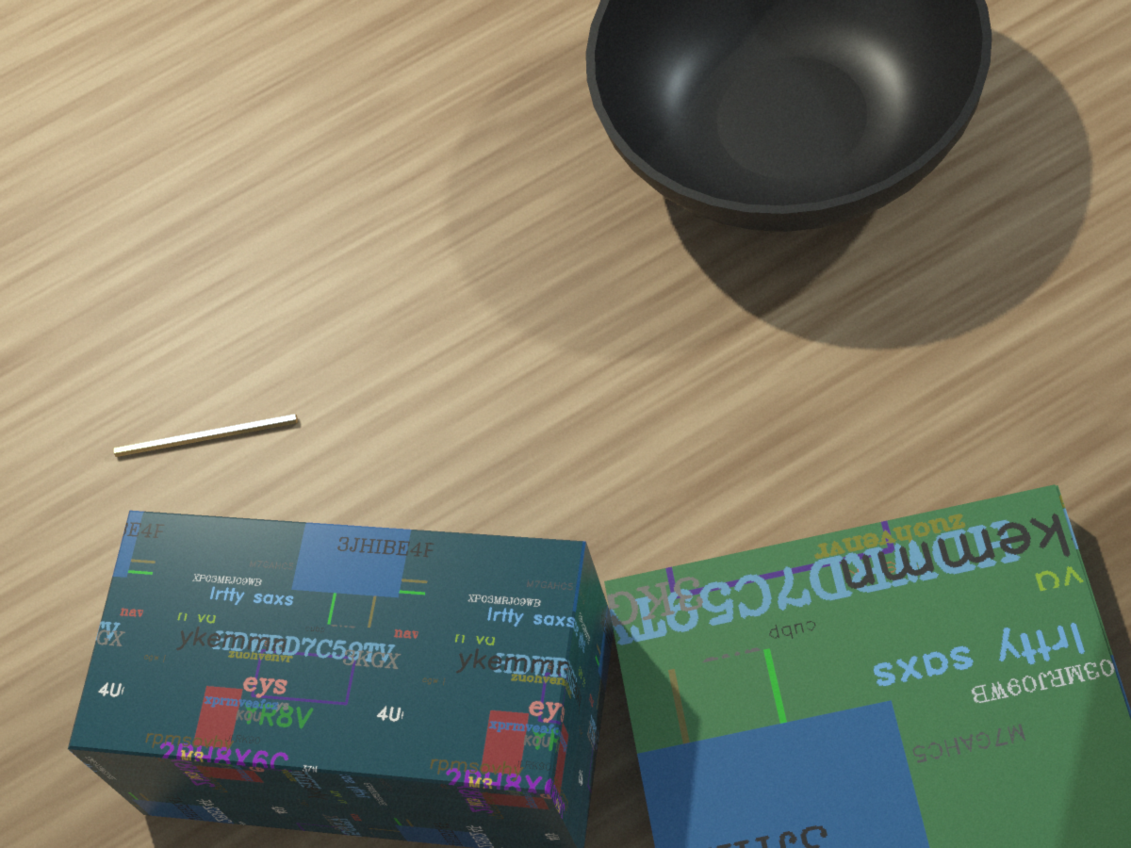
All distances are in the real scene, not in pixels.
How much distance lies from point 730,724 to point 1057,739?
92 mm

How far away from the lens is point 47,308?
70.4cm

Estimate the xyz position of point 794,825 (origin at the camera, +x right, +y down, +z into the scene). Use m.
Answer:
(0.065, 0.114, 0.561)

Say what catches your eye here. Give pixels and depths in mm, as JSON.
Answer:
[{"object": "box", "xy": [350, 680], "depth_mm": 550}]

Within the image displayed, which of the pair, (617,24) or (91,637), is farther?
(617,24)

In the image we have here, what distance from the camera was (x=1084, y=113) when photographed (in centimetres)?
67.7

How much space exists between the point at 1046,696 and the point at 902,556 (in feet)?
0.195

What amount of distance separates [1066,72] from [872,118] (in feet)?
0.227

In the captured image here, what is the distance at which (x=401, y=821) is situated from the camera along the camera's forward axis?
573 millimetres

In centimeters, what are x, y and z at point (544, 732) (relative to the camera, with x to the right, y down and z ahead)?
(-0.6, 8.3, 53.4)

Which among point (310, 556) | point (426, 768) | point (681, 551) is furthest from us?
point (681, 551)

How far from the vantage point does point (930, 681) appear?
0.575m

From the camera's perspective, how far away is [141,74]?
2.452 ft

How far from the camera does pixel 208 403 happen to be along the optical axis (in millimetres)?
675

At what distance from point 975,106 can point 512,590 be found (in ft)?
0.732

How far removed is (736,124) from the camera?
27.22 inches

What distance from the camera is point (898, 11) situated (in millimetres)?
689

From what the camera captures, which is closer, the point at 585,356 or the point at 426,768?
the point at 426,768
